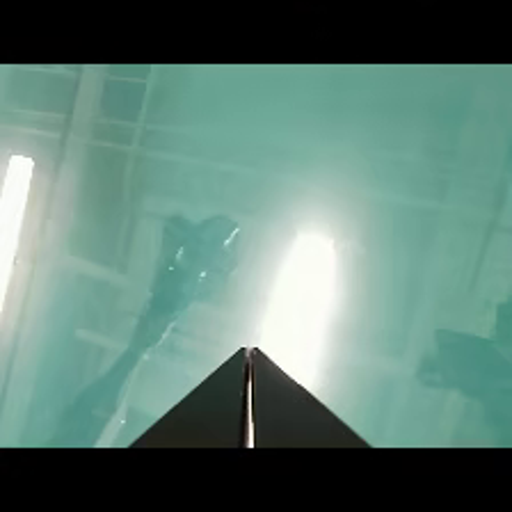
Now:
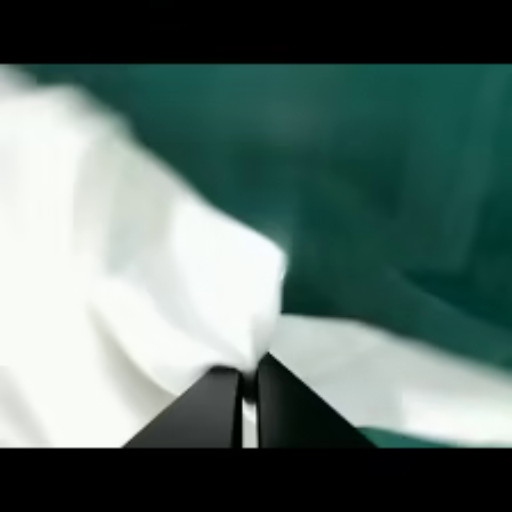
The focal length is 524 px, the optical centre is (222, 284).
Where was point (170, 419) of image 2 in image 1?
on the gripper
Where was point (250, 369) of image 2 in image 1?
moved
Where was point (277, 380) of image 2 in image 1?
on the gripper
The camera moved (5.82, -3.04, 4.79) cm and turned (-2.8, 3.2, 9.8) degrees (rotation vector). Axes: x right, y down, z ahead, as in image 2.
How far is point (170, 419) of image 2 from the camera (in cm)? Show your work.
Same point in image 1: it moves with the camera, so can't triangulate
Depth ≈ 11.6 cm
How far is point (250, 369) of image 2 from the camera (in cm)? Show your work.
Same point in image 1: it moved, so can't triangulate
Depth ≈ 15.4 cm
